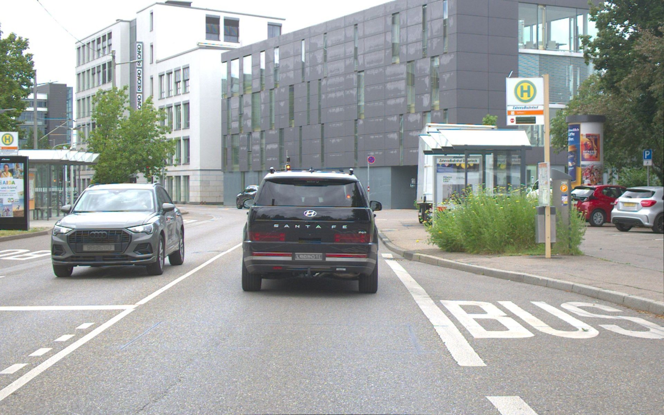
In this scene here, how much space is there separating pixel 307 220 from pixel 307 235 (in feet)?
0.68

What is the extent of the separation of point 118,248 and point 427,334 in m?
9.03

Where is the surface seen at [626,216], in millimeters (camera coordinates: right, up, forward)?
(9056, -397, 36216)

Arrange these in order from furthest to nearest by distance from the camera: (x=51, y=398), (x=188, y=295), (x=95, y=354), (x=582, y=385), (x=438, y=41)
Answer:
(x=438, y=41) > (x=188, y=295) > (x=95, y=354) > (x=582, y=385) > (x=51, y=398)

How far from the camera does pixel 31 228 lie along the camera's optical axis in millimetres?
35888

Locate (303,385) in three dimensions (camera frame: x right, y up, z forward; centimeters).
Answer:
(-20, -136, 894)

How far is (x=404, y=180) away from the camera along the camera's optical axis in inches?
2999

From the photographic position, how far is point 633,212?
117ft

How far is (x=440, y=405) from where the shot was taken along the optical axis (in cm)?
814

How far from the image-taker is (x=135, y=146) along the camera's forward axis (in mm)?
64534

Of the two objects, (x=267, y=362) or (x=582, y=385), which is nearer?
(x=582, y=385)

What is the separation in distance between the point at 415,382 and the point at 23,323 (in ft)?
18.2

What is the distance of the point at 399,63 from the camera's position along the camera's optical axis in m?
75.8

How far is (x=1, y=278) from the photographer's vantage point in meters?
19.6

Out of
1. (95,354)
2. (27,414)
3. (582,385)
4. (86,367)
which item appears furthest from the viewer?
(95,354)

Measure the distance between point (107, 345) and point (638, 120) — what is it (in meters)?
39.2

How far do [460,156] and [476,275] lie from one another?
11.1 meters

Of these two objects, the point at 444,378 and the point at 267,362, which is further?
the point at 267,362

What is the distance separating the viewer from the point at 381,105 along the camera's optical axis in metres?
78.3

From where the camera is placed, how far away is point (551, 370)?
31.7 feet

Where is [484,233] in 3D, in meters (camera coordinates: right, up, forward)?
(3.28, -0.64, 25.11)

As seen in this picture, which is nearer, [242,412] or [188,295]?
[242,412]

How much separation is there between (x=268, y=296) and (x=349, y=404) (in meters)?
7.96
